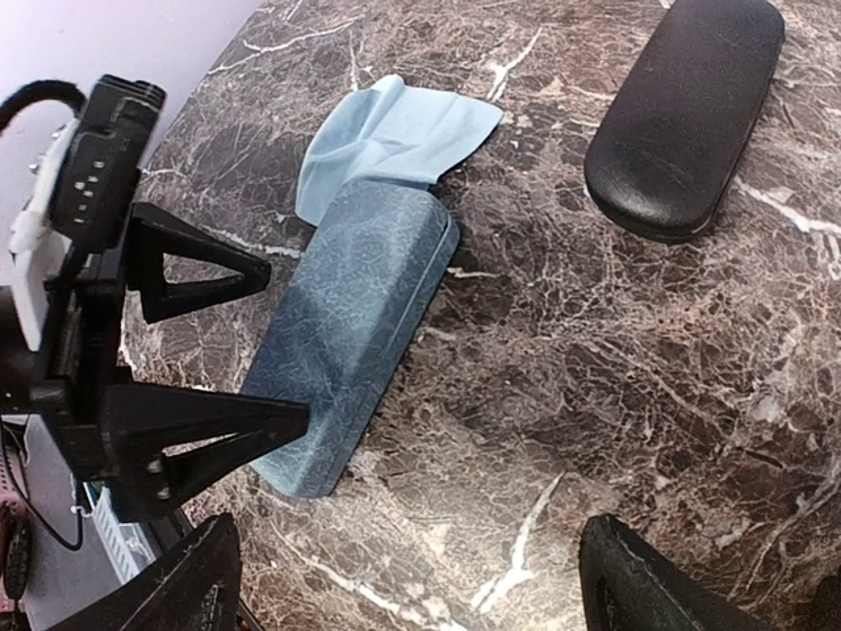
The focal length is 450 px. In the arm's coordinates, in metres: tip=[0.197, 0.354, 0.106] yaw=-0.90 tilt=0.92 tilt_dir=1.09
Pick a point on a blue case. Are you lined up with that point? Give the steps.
Blue case: at (365, 279)
Going straight down, the gripper lands at: (520, 513)
Offset right in the picture ≈ -0.056 m
Offset up in the picture ≈ 0.106 m
Picture right, in the arm's axes = (cos(yaw), sin(yaw)) = (cos(-0.90), sin(-0.90)) = (0.622, -0.783)
Picture up, in the arm's axes = (-sin(yaw), cos(yaw)) = (0.783, 0.622)
Move = offset right × picture right + offset up × picture up = -0.056 × (0.622, -0.783) + 0.106 × (0.783, 0.622) = (0.048, 0.110) m
New position = tip + move = (0.197, 0.354) + (0.048, 0.110) = (0.245, 0.464) m
Distance to move = √(0.048² + 0.110²) = 0.120 m
Lined up (within 0.02 m)? 0.120 ≥ 0.02, so no
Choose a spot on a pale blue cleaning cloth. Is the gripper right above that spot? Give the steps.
Pale blue cleaning cloth: at (392, 132)
Going straight down, the gripper lands at: (520, 513)
Offset right in the picture ≈ -0.062 m
Offset up in the picture ≈ 0.228 m
Picture right, in the arm's axes = (cos(yaw), sin(yaw)) = (cos(-0.90), sin(-0.90)) = (0.622, -0.783)
Picture up, in the arm's axes = (-sin(yaw), cos(yaw)) = (0.783, 0.622)
Move = offset right × picture right + offset up × picture up = -0.062 × (0.622, -0.783) + 0.228 × (0.783, 0.622) = (0.140, 0.190) m
New position = tip + move = (0.197, 0.354) + (0.140, 0.190) = (0.337, 0.544) m
Distance to move = √(0.140² + 0.190²) = 0.236 m
Lined up (within 0.02 m)? 0.236 ≥ 0.02, so no
